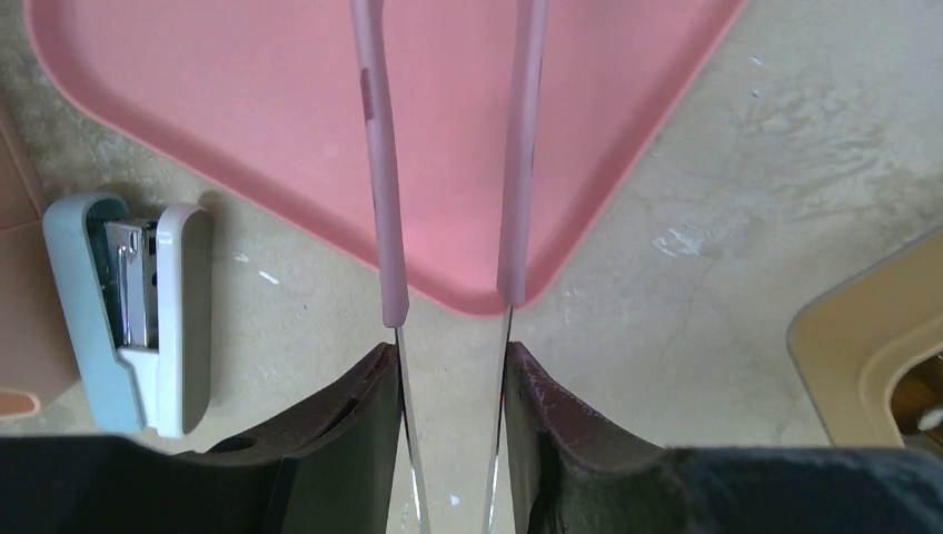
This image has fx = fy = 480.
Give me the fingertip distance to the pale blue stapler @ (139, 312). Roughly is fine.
Measured at the fingertips, my distance to the pale blue stapler @ (139, 312) is 0.13 m.
